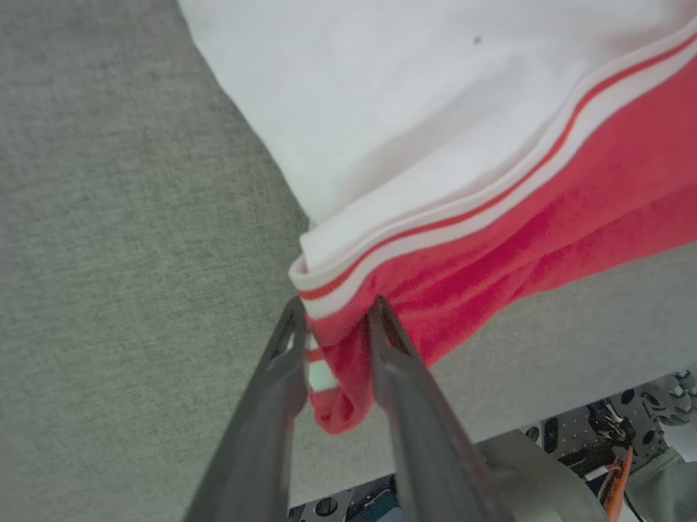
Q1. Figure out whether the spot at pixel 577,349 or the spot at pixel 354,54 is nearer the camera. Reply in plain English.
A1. The spot at pixel 354,54 sits closer.

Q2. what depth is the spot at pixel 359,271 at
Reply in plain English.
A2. About 9.2 centimetres.

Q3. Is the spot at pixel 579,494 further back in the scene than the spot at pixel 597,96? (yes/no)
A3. Yes.

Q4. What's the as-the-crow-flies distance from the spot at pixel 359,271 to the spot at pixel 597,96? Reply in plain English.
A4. Roughly 8.7 centimetres.

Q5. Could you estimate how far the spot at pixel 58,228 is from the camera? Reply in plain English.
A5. Looks like 8.7 centimetres.

